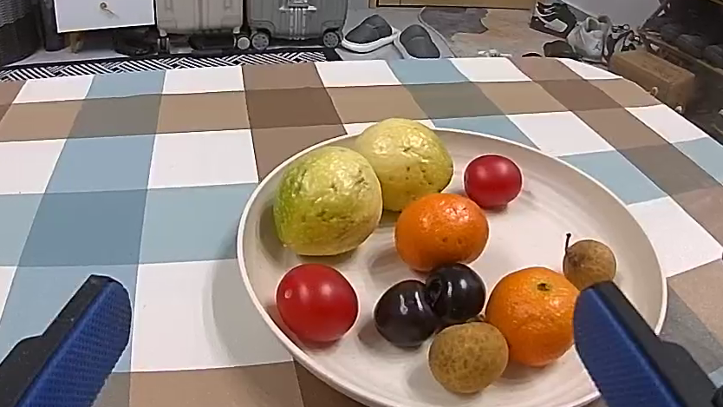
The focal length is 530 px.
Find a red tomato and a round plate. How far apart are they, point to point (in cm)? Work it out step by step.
Red tomato: pixel (315, 297), depth ≈ 18.8 cm
Round plate: pixel (392, 379), depth ≈ 18.7 cm
Offset in the image plane ≈ 4.5 cm
Depth offset = 18.8 - 18.7 = 0.1 cm
Total distance = sqrt(offset in the image plane^2 + depth offset^2) = sqrt(4.5^2 + 0.1^2) = 4.5 cm
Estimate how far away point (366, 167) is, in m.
0.241
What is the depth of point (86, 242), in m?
0.244
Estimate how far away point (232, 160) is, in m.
0.325
